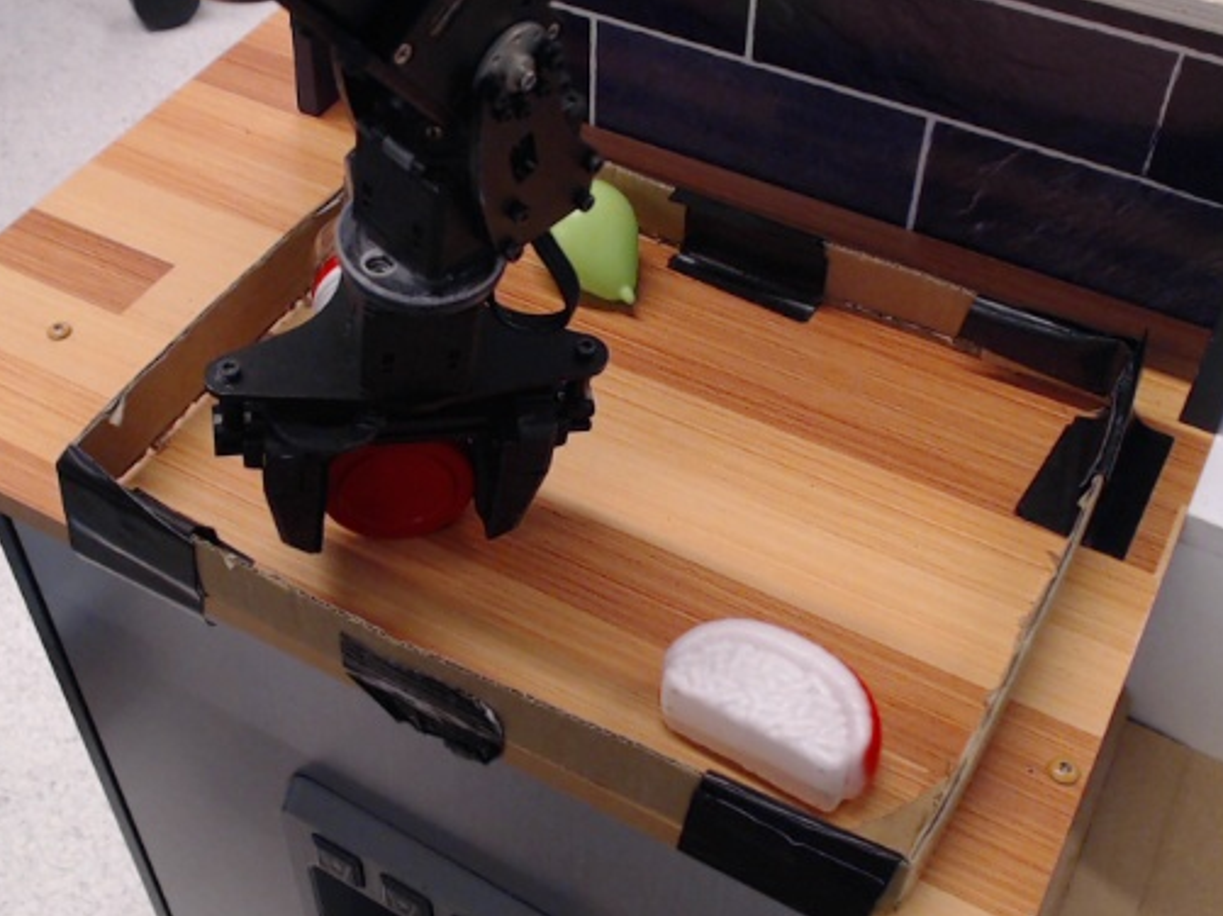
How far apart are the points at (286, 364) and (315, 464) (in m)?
0.027
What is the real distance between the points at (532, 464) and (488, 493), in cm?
2.6
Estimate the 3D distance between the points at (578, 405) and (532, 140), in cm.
10.8
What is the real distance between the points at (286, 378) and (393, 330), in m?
0.037
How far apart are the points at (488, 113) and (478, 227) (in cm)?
4.7
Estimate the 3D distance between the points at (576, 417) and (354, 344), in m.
0.067
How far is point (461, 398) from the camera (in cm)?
37.3
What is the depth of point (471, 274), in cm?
33.6
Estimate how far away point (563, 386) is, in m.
0.397
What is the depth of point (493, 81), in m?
0.277
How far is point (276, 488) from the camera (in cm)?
38.2
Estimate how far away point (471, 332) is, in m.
0.353
